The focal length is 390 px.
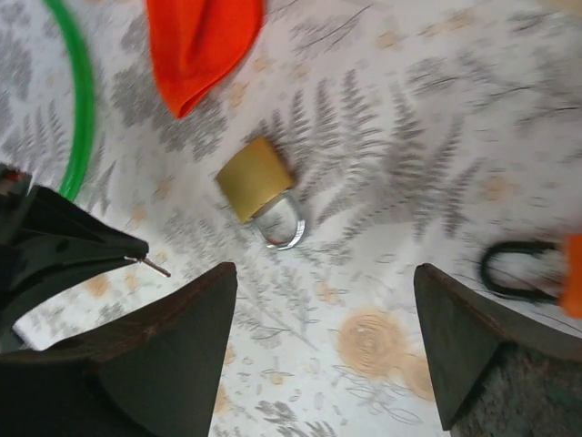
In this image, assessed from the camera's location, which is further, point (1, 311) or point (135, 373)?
point (1, 311)

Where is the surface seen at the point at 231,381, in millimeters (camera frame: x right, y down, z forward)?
(-44, 123, 300)

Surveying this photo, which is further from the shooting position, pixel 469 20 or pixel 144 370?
pixel 469 20

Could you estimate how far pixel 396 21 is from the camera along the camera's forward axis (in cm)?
22.8

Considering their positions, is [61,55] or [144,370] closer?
[144,370]

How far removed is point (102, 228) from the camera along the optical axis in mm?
278

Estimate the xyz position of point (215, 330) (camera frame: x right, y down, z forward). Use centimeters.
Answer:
(-2.3, 3.5, 12.5)

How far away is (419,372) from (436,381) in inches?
5.08

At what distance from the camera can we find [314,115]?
256 mm

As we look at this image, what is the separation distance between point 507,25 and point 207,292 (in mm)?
205

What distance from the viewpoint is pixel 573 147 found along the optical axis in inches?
7.45

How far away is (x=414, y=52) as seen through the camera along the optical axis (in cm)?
22.4

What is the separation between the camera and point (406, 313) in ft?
0.771

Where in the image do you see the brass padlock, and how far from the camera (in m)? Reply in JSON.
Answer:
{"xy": [257, 182], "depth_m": 0.258}

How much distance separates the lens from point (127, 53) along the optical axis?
0.329 meters

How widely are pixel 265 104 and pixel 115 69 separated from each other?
147 millimetres

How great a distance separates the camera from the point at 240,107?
28.2 centimetres

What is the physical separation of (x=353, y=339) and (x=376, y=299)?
3.2cm

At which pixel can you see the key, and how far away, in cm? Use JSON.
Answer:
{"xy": [154, 266], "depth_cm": 32.8}
